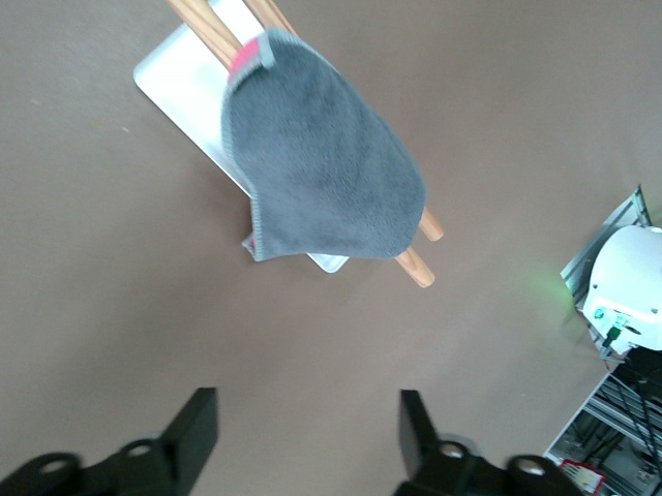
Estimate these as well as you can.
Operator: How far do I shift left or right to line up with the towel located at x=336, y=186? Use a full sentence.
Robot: To line the gripper up with the towel located at x=336, y=186, it needs to move 0.5 inches to the right.
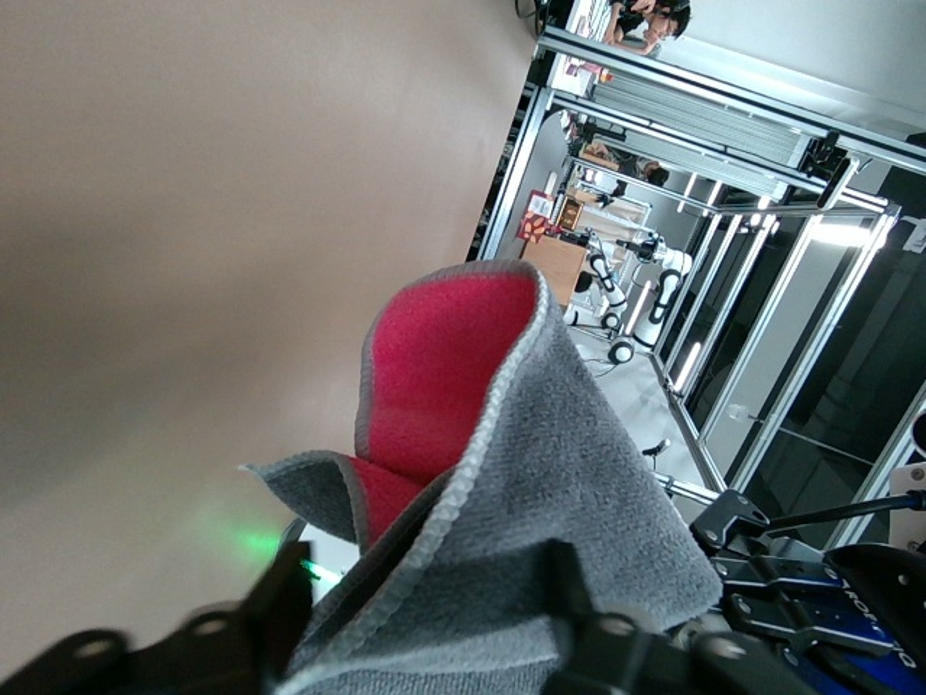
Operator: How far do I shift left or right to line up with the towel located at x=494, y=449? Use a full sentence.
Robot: To line the gripper up with the towel located at x=494, y=449, it needs to move 0.7 inches to the right.
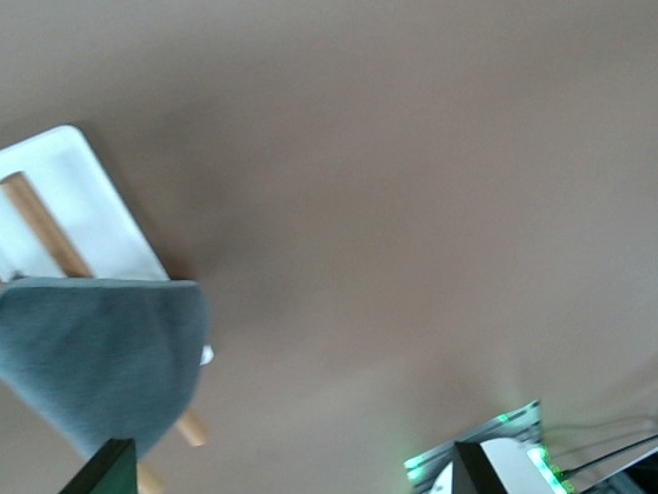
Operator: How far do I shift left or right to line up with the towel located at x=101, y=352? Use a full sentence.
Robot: To line the gripper up with the towel located at x=101, y=352, it needs to move 5.2 inches to the left.
